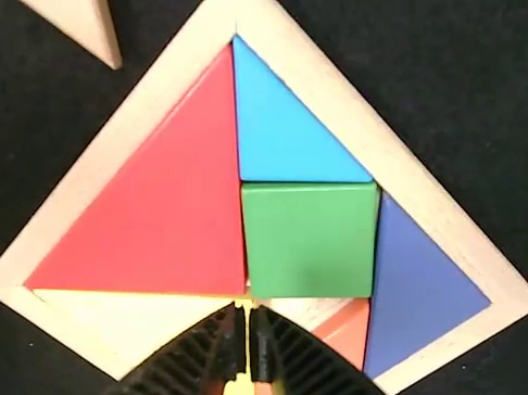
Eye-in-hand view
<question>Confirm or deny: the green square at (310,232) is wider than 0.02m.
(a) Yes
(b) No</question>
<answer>(a) Yes</answer>
